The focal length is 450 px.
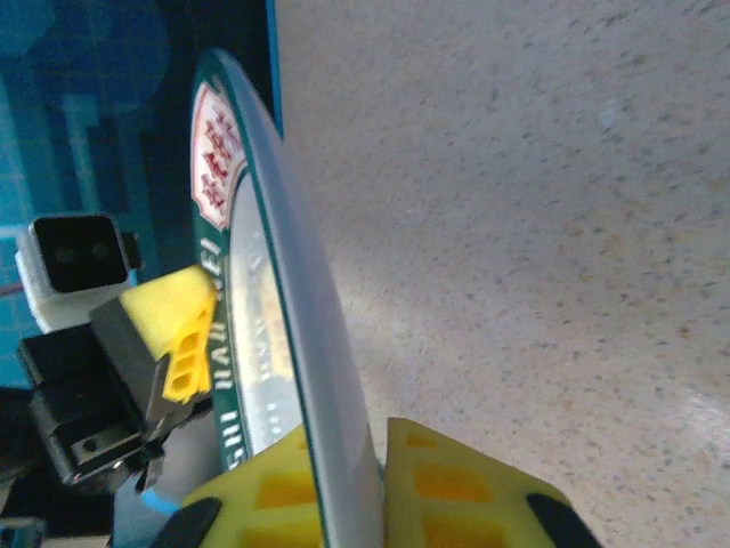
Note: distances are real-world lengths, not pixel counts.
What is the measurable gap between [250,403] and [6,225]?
52.0cm

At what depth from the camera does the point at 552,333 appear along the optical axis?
0.198 metres

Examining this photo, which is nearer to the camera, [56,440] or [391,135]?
[56,440]

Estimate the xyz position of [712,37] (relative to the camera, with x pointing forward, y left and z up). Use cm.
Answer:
(12.7, -9.9, 6.9)

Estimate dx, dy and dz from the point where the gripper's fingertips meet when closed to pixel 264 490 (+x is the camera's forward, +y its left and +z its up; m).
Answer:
(-0.028, 0.016, 0.004)

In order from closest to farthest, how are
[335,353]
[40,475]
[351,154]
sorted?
1. [335,353]
2. [40,475]
3. [351,154]

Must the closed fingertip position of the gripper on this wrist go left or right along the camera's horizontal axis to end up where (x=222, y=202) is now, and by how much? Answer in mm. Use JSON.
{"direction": "left", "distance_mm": 51}

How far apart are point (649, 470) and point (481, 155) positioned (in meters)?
0.154

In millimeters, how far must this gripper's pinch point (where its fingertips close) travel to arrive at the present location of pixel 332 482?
42

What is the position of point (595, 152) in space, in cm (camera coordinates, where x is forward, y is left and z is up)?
(16.6, -8.6, 4.7)

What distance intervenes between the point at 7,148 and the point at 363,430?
0.633 metres

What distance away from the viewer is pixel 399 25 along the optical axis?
0.276 meters

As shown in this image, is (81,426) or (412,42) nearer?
(81,426)

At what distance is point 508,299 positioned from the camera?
0.221 metres

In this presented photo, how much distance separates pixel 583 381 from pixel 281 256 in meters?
0.169

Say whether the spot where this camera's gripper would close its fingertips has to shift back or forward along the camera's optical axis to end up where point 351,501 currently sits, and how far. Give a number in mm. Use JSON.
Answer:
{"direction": "back", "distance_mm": 40}

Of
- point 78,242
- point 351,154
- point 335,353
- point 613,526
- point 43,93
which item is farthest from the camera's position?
point 43,93

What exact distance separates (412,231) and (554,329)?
127 millimetres

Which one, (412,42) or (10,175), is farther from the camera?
(10,175)

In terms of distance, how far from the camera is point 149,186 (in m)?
0.579

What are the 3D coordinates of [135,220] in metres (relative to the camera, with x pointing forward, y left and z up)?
(0.581, 0.303, 0.075)

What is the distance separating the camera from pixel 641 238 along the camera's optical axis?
0.507ft

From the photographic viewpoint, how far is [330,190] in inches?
17.01

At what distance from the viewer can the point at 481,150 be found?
0.735ft

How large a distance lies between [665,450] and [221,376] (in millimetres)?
177

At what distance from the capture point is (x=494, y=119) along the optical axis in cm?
21.3

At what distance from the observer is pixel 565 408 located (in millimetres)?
196
